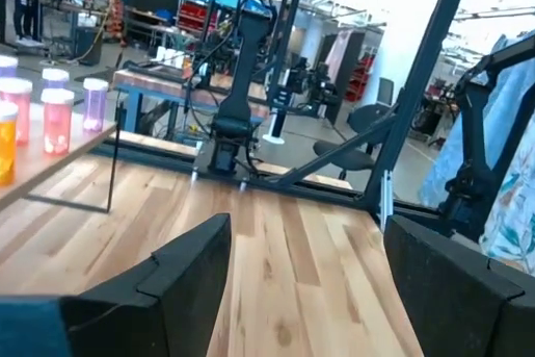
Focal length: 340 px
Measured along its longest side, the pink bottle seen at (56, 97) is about 0.07 m.
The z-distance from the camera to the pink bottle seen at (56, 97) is 0.33 m.
